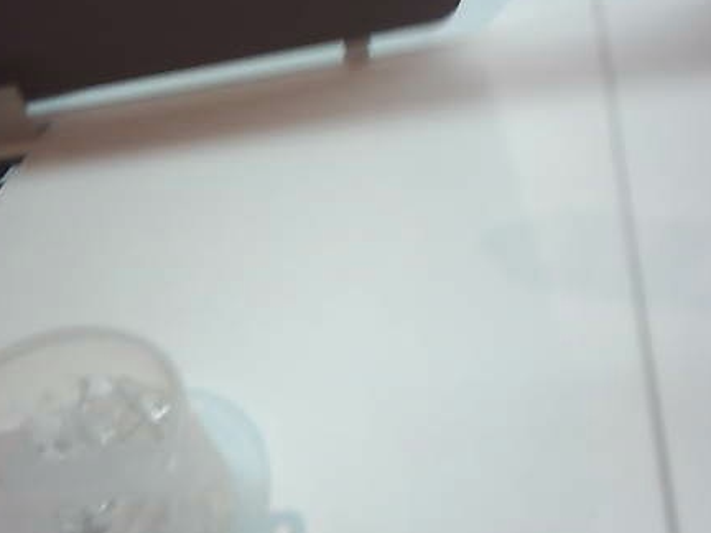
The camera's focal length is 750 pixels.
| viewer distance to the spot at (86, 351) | 36.1 centimetres. |
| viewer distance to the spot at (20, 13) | 68.0 centimetres. |
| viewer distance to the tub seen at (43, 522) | 31.1 centimetres. |
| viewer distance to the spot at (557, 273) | 41.2 centimetres. |
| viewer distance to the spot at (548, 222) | 44.5 centimetres. |
